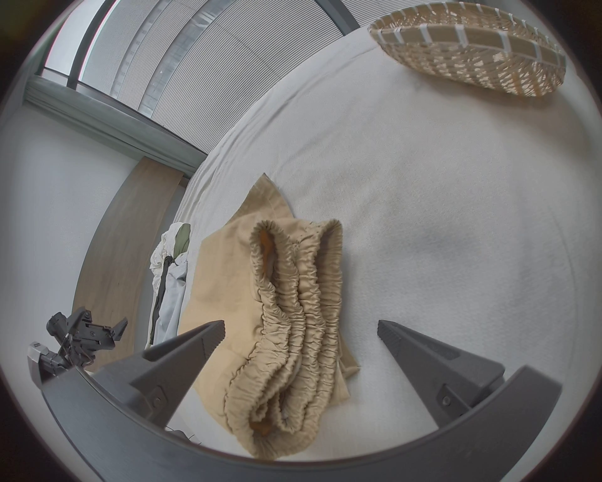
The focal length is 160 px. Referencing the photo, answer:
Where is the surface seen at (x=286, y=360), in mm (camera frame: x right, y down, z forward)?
(-8, 68, 81)

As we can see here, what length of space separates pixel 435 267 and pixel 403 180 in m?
0.067

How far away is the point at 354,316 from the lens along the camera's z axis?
9.9 centimetres

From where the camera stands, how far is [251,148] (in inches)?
14.19

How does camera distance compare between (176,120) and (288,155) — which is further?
(176,120)

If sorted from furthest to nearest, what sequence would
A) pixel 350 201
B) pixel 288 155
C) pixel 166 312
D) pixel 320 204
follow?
pixel 166 312 > pixel 288 155 > pixel 320 204 > pixel 350 201

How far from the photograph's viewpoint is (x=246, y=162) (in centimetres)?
34.7

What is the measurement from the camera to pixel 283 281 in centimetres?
9.7

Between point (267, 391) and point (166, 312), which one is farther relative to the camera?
point (166, 312)

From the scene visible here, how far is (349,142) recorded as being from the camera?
157 millimetres

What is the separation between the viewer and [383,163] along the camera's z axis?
0.121 m

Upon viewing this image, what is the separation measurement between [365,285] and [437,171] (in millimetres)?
96

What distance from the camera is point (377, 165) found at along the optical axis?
12.4cm

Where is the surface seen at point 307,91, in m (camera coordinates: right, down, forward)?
(0.019, -0.352, 0.298)

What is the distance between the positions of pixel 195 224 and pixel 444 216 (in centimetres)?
59.9

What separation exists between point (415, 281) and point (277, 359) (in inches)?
3.67

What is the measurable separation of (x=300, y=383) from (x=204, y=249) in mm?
235

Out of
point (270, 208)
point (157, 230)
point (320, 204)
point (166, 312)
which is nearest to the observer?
point (320, 204)

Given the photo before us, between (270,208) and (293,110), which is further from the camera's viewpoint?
(293,110)

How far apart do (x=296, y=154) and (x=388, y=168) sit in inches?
5.62

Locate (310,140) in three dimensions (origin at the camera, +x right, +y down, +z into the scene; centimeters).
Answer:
(1.5, -14.4, 20.8)

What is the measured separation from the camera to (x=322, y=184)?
16.1cm

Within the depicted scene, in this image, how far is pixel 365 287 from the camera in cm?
10.1
